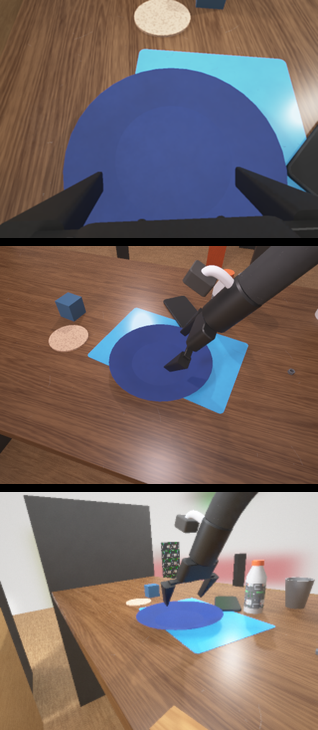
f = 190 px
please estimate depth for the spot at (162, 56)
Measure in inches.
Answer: 11.7
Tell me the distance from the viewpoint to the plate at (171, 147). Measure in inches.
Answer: 8.9
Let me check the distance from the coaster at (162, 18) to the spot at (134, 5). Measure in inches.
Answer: 2.6
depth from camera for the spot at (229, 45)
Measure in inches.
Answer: 12.3
